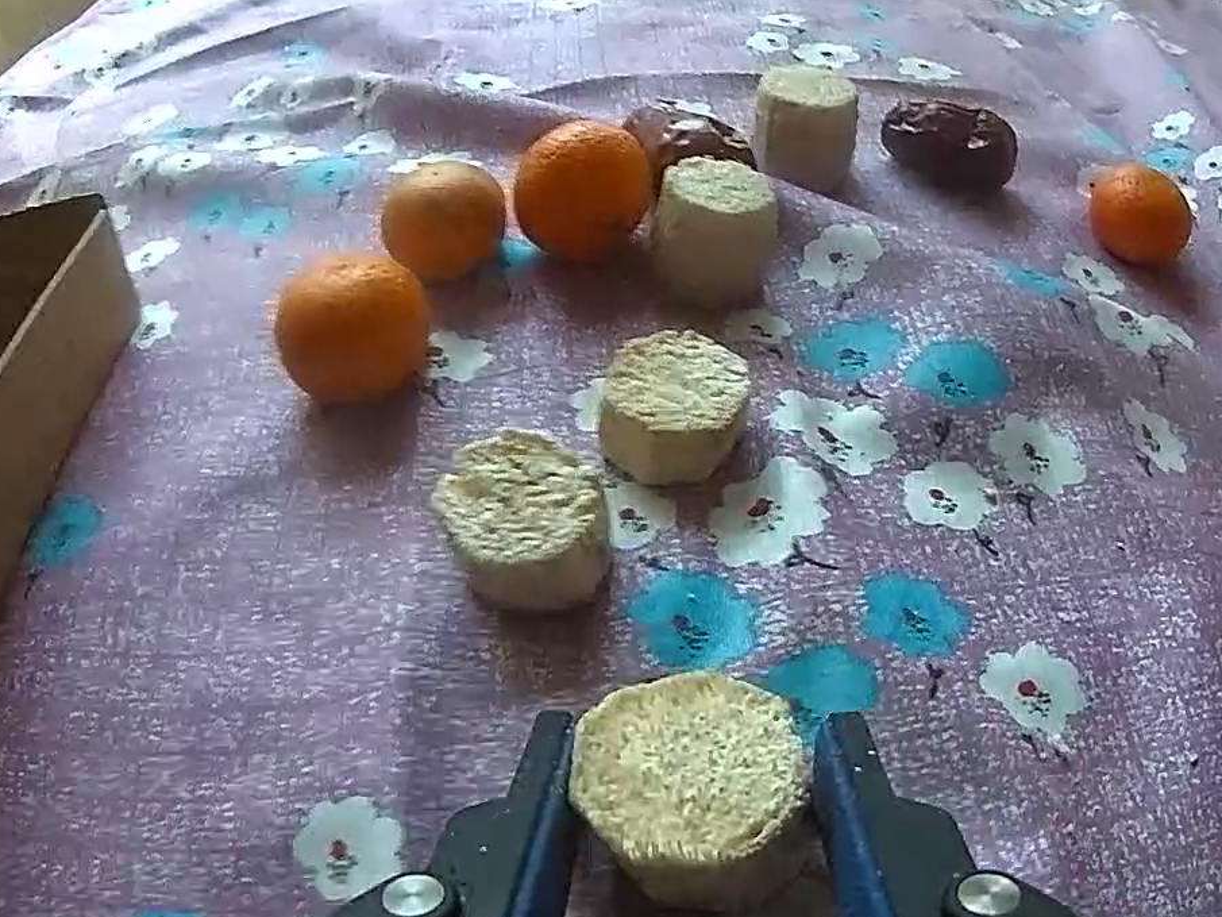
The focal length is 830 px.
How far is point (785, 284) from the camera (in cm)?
20.6
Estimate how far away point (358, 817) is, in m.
0.12
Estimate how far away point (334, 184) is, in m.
0.23
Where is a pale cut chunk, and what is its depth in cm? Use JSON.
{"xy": [692, 769], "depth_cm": 10.6}
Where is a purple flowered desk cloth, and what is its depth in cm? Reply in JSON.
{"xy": [1022, 494], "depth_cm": 16.8}
